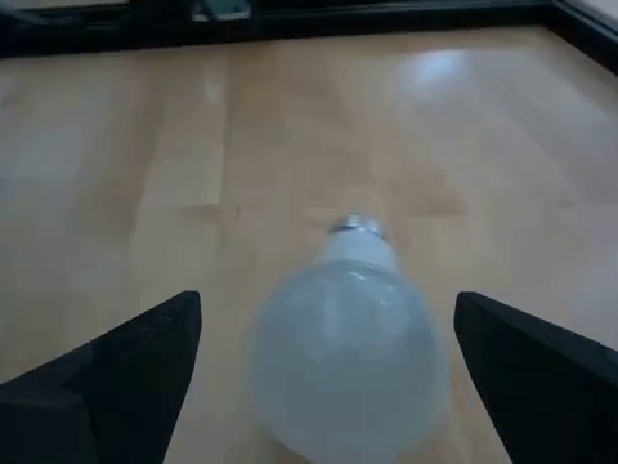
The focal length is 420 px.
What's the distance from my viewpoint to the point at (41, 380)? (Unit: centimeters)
6.0

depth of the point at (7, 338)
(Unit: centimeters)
16.0

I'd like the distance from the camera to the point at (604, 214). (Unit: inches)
8.8

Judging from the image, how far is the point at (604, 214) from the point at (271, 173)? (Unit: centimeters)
17.7

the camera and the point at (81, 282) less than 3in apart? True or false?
False.

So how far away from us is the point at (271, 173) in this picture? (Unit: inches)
9.5

